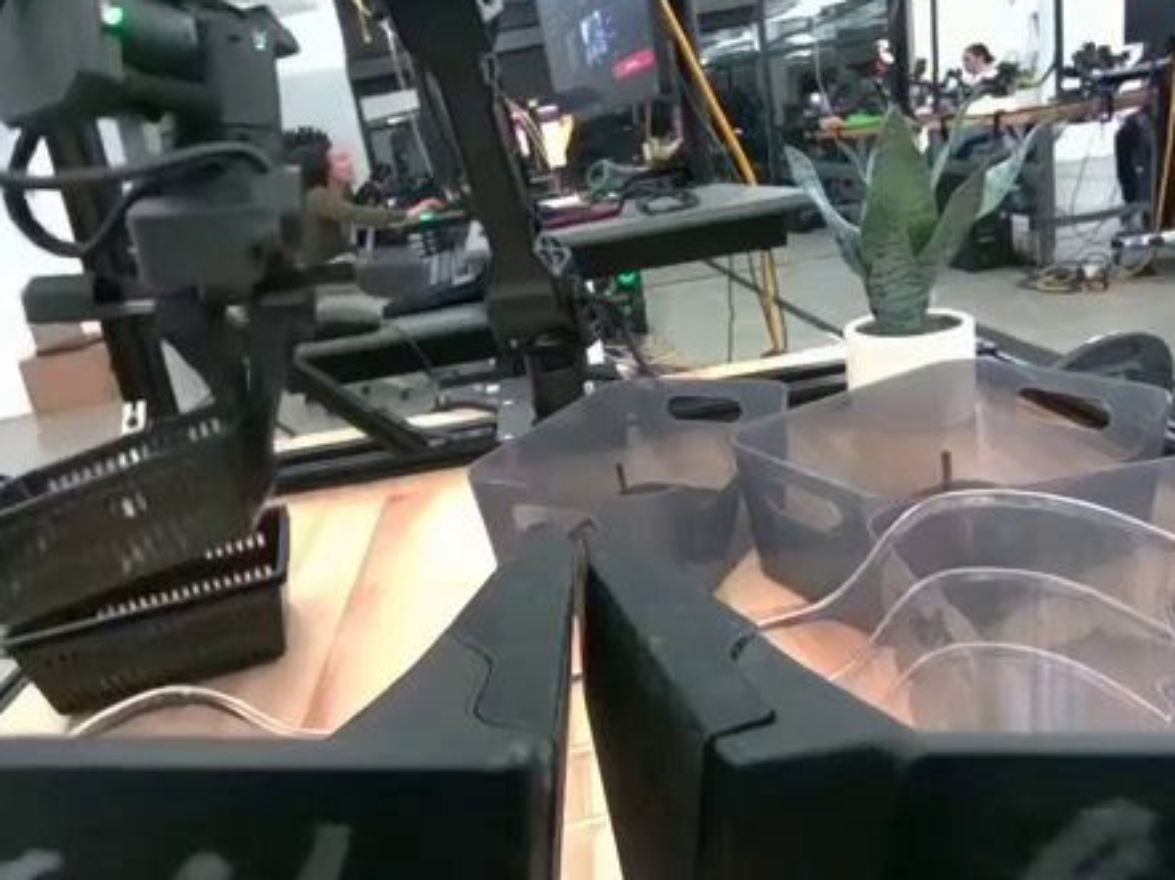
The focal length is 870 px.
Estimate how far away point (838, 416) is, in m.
0.552
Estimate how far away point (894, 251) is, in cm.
63.0
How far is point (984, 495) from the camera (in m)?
0.374
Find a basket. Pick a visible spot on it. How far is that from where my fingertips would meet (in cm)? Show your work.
Where the fingertips would meet: pixel (586, 552), depth ~ 10.9 cm
Basket: pixel (190, 626), depth ~ 48.1 cm
Forward = object depth - fingertip depth = 48.1 - 10.9 = 37.2 cm
Right of the fingertips ~ -18.5 cm
Down from the fingertips ~ 10.5 cm
Total distance = sqrt(forward**2 + right**2 + down**2) = sqrt(37.2**2 + (-18.5)**2 + 10.5**2) = 42.9 cm
